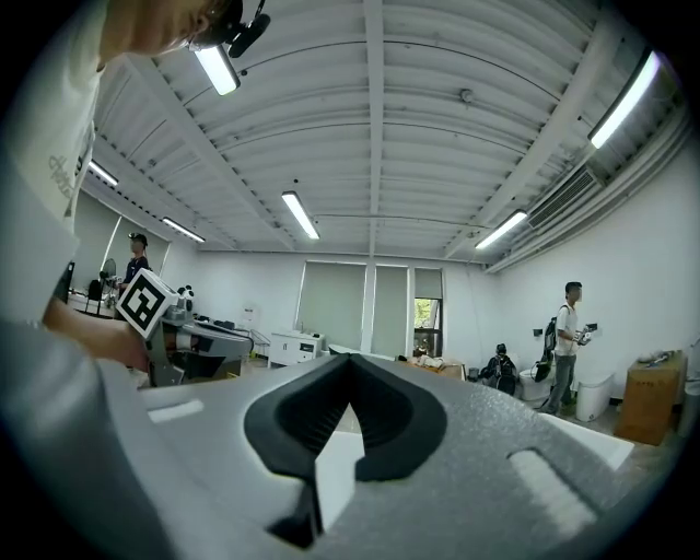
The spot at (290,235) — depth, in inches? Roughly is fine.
Close to 136 in.
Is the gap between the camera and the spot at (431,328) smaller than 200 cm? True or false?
False
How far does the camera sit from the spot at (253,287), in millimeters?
It's 3779 mm away.
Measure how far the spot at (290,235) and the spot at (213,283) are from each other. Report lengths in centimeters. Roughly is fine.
roughly 278 cm
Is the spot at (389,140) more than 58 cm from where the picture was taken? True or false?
True
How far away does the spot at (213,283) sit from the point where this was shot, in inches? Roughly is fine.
153 in.
